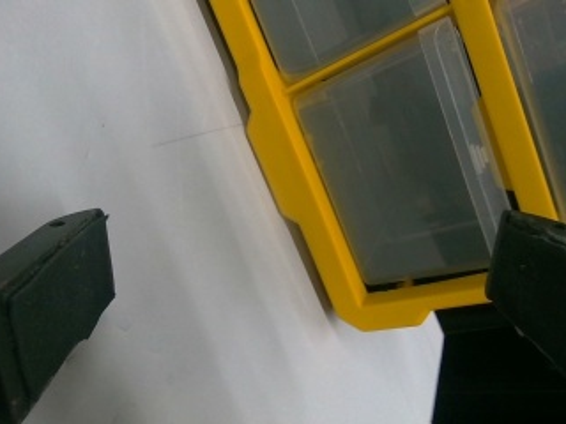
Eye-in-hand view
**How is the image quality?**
Grainy and slightly soft

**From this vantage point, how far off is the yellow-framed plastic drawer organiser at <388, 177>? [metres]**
Approx. 0.191 m

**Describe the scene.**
A yellow-framed organiser with clear plastic drawers sits at an angle against a plain, pale surface. Dark gripper fingers show at the left and right edges. The drawers in view look empty.

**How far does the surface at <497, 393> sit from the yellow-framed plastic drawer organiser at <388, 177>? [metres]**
Approx. 1.155 m

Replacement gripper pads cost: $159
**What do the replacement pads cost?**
$159

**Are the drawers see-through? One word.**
Yes

